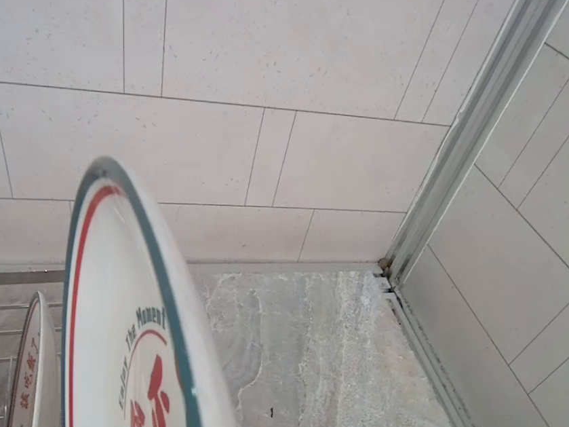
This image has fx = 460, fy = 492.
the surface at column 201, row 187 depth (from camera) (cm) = 57
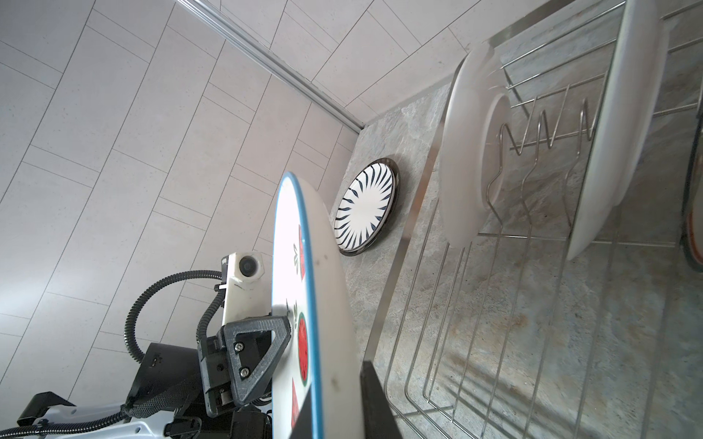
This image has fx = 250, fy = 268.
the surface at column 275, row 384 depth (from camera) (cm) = 23
